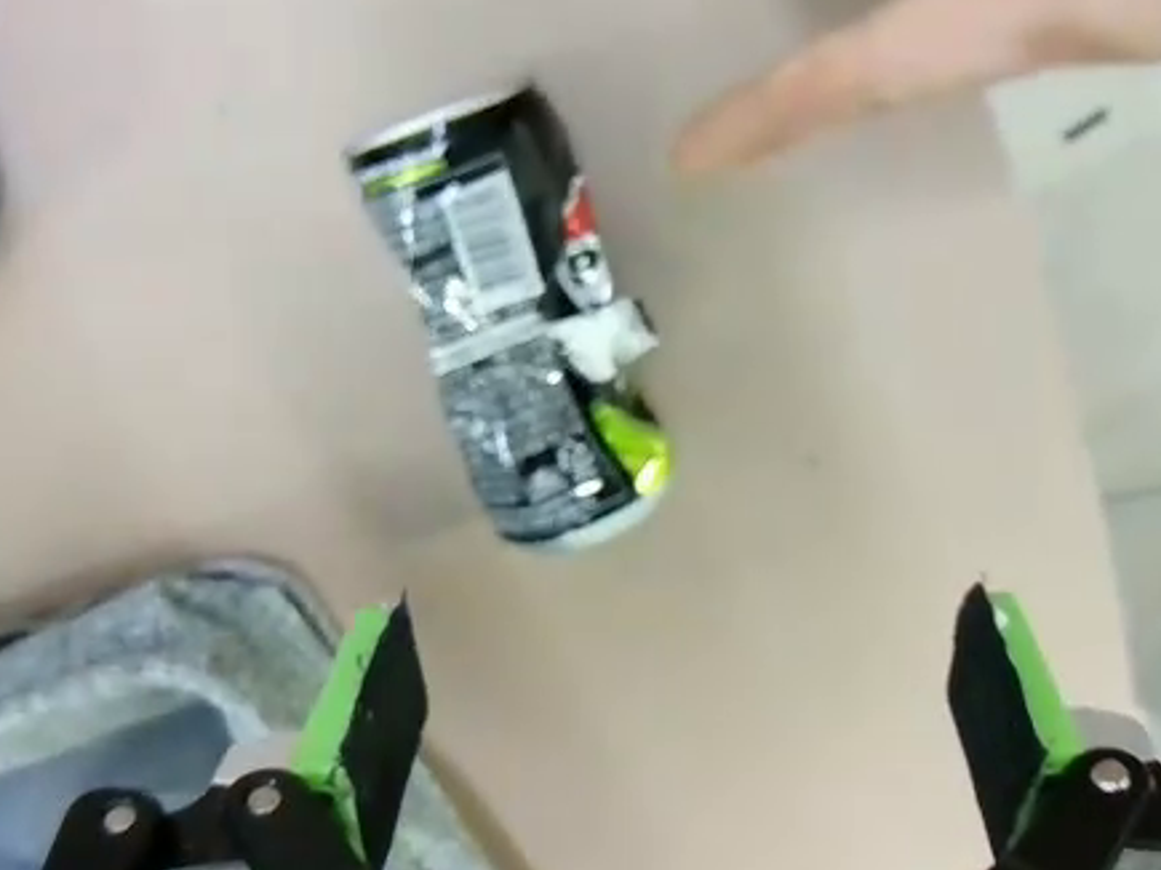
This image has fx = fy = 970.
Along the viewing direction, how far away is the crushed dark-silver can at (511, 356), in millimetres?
226 mm.

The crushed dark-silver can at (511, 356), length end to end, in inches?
4.2 in.

